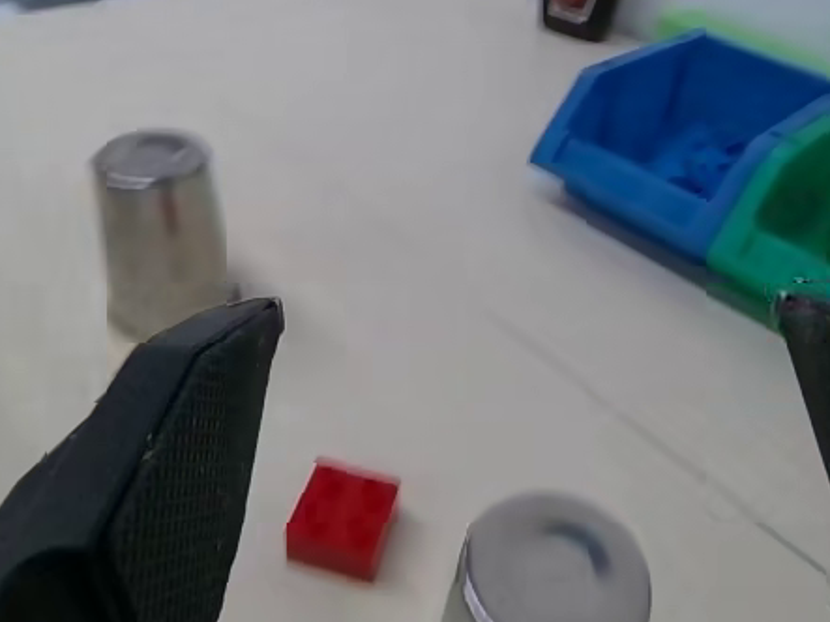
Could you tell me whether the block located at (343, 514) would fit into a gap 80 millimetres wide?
yes

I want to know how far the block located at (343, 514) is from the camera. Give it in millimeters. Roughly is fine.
approximately 254 millimetres

